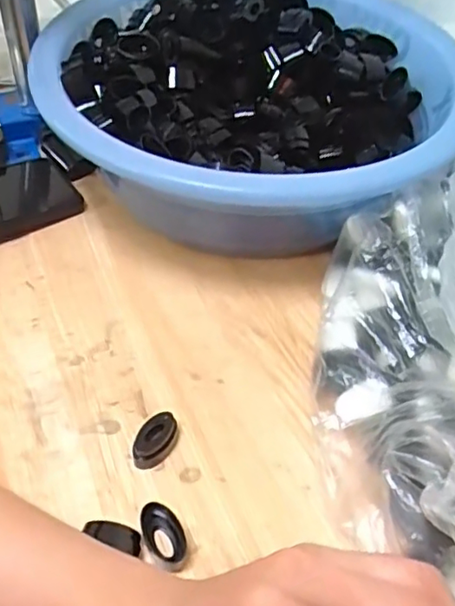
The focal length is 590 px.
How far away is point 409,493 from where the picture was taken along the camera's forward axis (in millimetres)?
284

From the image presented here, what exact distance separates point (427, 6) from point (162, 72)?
0.858 feet

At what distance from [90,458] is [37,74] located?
0.298 m

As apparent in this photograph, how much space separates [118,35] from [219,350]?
1.040 feet

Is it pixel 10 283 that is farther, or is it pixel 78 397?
pixel 10 283

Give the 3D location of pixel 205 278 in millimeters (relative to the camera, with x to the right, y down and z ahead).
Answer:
(-17, -19, 454)

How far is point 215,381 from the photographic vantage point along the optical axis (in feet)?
1.293

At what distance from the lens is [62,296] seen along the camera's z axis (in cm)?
44.0

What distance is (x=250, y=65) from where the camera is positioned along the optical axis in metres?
0.554

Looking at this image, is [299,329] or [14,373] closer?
[14,373]

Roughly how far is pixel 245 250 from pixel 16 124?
0.853 feet

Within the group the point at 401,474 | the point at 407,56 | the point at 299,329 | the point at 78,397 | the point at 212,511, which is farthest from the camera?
the point at 407,56

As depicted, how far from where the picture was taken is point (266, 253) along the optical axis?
1.547ft

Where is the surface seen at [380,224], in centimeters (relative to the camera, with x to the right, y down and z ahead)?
(10.2, -5.2, 39.5)

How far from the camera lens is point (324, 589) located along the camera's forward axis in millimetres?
191

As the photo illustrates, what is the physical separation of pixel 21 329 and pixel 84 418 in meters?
0.089

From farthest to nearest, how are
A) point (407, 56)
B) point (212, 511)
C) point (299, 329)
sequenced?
point (407, 56), point (299, 329), point (212, 511)

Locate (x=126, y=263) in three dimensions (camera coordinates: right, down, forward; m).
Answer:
(-0.081, -0.032, 0.467)

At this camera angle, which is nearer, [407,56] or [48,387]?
[48,387]

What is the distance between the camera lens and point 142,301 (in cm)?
43.7

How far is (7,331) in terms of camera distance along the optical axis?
0.410 meters

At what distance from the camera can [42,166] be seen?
630 mm

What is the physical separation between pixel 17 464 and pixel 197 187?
0.652ft
